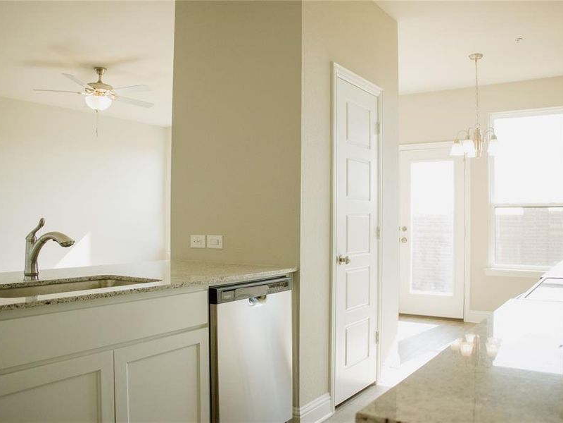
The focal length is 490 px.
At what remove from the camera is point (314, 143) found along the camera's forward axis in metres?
3.02

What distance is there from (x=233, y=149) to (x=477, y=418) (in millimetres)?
2703

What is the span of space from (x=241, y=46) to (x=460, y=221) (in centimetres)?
399

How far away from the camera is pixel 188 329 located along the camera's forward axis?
224cm

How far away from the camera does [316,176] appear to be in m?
3.05

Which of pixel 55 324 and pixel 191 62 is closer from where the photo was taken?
pixel 55 324

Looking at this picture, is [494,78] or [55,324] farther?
[494,78]

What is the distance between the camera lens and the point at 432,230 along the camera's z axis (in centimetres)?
623

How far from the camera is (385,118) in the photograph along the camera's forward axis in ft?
13.0

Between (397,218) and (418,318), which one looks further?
(418,318)

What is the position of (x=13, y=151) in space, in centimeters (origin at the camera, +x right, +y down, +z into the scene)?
(-359, -80, 655)

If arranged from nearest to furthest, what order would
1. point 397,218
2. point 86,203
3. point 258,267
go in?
point 258,267
point 397,218
point 86,203

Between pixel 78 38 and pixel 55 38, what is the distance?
0.68ft

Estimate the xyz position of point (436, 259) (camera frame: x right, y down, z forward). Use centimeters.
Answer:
(198, 61, 619)

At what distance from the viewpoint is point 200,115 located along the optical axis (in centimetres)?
330

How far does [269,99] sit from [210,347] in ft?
5.02

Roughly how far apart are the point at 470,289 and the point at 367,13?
12.2 ft

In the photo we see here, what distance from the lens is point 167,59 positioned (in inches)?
198

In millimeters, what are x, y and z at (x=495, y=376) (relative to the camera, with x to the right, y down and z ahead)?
(321, 248, 729)

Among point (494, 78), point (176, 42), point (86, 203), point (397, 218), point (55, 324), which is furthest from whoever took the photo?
point (86, 203)

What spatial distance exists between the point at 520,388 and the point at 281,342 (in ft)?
7.02

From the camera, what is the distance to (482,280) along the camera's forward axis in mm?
5883

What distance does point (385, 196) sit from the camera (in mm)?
3931
